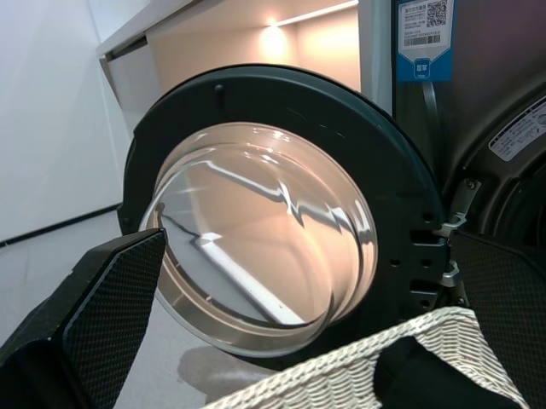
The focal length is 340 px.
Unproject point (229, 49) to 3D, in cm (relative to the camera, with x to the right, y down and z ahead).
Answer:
(-12.2, -45.1, 93.0)

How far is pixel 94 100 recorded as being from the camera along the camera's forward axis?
4.567ft

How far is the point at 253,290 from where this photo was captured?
39.6 centimetres

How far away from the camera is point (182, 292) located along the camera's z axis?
0.420 meters

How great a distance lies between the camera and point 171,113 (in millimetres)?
360

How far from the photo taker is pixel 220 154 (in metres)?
0.341

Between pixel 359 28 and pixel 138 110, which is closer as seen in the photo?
pixel 359 28

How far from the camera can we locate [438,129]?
1.069 feet

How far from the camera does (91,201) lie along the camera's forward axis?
5.023 ft

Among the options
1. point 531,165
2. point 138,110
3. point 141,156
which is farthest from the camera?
point 138,110

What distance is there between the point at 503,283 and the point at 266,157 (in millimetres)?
265

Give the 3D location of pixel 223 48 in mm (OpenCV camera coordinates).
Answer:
(-135, -450, 922)

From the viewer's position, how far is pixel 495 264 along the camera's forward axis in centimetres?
8.4

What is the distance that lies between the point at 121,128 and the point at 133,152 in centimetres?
124.1

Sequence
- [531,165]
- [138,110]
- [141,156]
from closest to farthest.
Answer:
[531,165], [141,156], [138,110]

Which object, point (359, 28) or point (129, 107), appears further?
point (129, 107)

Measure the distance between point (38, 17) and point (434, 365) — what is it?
1.607m

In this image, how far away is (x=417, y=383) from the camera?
0.920 ft

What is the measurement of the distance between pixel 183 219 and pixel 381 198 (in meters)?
0.218

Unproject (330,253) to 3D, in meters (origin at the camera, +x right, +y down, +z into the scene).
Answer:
(0.060, 0.046, 0.346)

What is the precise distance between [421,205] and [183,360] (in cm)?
66.6

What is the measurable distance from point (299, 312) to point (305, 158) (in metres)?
0.178

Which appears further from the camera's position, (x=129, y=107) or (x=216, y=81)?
(x=129, y=107)
